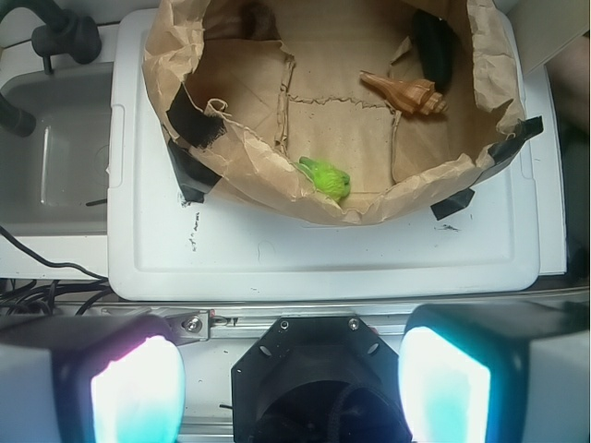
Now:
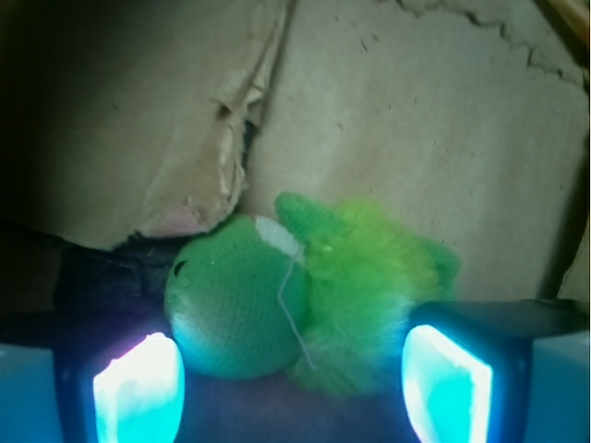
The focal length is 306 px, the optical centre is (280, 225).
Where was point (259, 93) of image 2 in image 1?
[285, 137]
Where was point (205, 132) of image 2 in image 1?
[272, 150]
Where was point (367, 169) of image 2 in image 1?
[320, 151]
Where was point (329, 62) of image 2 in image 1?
[301, 124]
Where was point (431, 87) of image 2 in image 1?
[333, 123]
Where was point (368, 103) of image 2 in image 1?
[316, 133]
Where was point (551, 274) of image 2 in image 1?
[392, 168]
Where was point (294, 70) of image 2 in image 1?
[292, 129]
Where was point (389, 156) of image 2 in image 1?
[326, 146]
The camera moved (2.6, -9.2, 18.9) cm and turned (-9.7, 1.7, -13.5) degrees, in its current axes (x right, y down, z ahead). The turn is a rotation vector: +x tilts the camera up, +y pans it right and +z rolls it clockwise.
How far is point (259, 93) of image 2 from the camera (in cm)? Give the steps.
Match in image 1: (285, 137)
Lens distortion: small
Corrected for the turn = (285, 137) rotated by (9.7, -1.7, 13.5) degrees = (304, 81)
Parallax in x = 304 - 259 = 45 px
Pixels from centre = 304 - 280 = 24 px
Depth = (focal length × move right - pixels from centre × move ahead) / parallax = (306 × 2.6 - 24 × 18.9) / 45 = (795.6 - 453.6) / 45 = 342 / 45 = 7.6 cm
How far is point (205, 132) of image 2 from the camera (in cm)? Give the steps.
Match in image 1: (272, 150)
Lens distortion: small
Corrected for the turn = (272, 150) rotated by (9.7, -1.7, 13.5) degrees = (287, 92)
Parallax in x = 287 - 205 = 82 px
Pixels from centre = 287 - 280 = 7 px
Depth = (focal length × move right - pixels from centre × move ahead) / parallax = (306 × 2.6 - 7 × 18.9) / 82 = (795.6 - 132.3) / 82 = 663.3 / 82 = 8.1 cm
